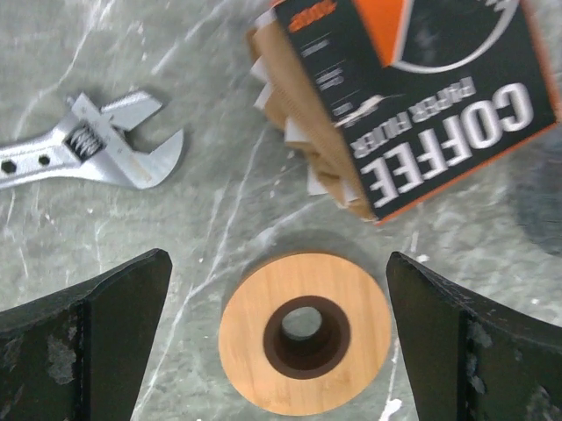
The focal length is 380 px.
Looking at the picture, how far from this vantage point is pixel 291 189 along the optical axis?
10.43 inches

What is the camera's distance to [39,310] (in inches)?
3.41

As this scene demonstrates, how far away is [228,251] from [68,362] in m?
0.183

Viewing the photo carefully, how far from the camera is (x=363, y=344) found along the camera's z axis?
26.3cm

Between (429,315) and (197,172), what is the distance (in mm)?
189

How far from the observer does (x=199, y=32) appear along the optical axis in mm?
241

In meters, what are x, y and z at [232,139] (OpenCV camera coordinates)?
(-0.032, -0.047, 0.255)

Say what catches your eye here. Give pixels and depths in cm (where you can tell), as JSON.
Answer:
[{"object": "paper filters", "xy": [293, 105], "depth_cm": 21.1}, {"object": "wooden ring", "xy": [250, 338]}, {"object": "grey marbled table", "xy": [10, 53], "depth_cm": 23.1}, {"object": "adjustable wrench", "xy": [97, 150], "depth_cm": 23.2}, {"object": "filter box", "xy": [448, 80], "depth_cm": 20.8}]

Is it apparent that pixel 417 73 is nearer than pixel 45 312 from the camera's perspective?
No

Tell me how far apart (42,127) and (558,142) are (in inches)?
13.32

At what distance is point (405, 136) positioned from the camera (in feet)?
0.698

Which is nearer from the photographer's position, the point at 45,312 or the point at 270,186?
the point at 45,312

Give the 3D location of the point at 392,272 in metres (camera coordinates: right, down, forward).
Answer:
(0.042, 0.023, 0.141)

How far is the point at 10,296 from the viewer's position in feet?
0.835

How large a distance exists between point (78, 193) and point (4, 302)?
0.293 feet

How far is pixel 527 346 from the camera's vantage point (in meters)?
0.061

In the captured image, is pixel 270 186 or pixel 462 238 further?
pixel 462 238

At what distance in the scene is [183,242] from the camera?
0.859ft
